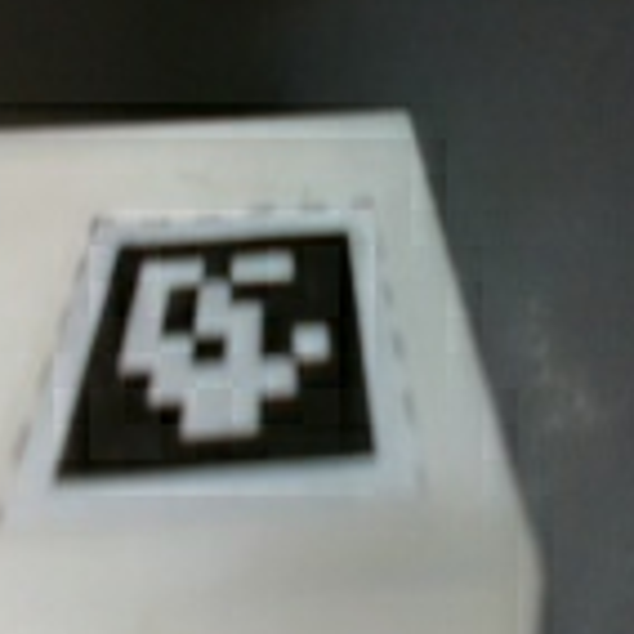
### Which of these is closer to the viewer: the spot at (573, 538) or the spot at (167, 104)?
The spot at (167, 104).

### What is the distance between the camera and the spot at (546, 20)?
Around 12.5 centimetres.

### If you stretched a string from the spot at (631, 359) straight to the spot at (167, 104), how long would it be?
Around 9.6 centimetres.

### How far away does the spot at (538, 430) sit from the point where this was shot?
Around 14.8 centimetres.

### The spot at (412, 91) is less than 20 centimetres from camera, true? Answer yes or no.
Yes.

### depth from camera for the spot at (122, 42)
Around 12.2 centimetres.

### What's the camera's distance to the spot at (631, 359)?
Around 14.5 centimetres.

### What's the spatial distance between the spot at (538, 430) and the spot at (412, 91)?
Around 5.0 centimetres.

